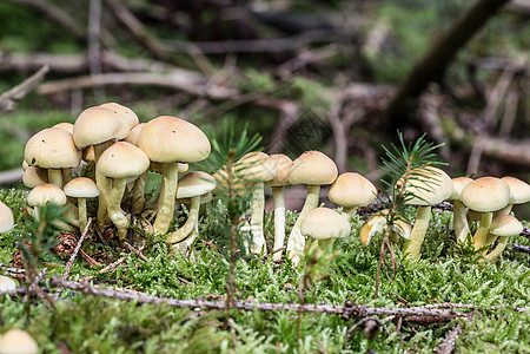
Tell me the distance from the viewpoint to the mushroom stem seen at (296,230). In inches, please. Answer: approx. 14 in
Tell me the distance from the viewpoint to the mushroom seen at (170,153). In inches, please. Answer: approx. 12 in
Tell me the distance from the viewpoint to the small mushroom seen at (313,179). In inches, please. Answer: approx. 13 in
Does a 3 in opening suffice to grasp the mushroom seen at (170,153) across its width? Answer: yes
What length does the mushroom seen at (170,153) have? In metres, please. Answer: approx. 0.06 m
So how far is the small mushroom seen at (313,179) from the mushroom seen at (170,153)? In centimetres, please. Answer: approx. 8 cm
